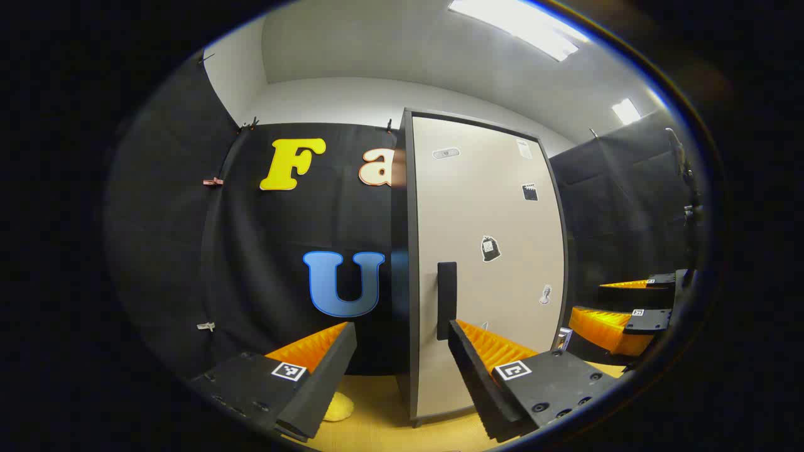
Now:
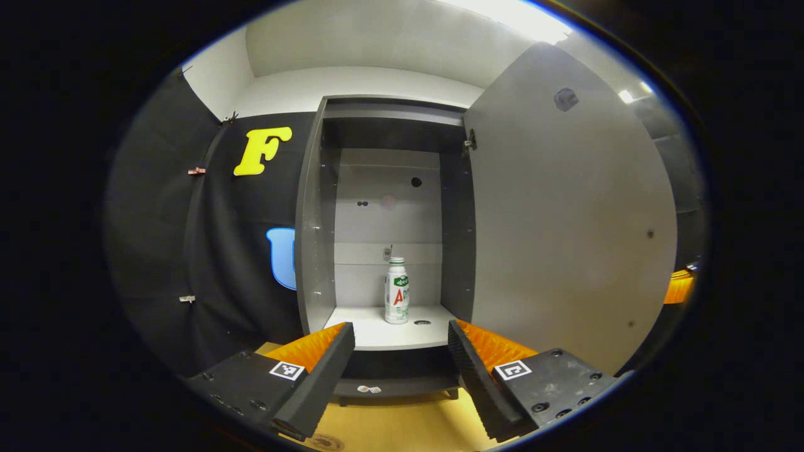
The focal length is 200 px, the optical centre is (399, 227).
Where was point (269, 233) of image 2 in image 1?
[306, 257]
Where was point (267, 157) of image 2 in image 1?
[300, 171]
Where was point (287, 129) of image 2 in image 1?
[321, 141]
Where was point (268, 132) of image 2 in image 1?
[298, 143]
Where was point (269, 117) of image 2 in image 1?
[296, 126]
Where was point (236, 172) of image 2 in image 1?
[263, 186]
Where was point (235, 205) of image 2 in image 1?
[262, 223]
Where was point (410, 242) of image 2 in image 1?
hidden
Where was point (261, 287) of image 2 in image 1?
[295, 315]
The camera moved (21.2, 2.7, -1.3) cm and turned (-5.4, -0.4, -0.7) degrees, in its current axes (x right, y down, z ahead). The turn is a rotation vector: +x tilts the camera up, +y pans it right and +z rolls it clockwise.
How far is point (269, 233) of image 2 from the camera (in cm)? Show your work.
In image 1: (306, 257)
Lens distortion: too large to triangulate
Depth by eye ≈ 75.8 cm
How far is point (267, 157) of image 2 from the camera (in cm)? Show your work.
In image 1: (300, 171)
Lens distortion: too large to triangulate
Depth by eye ≈ 79.1 cm
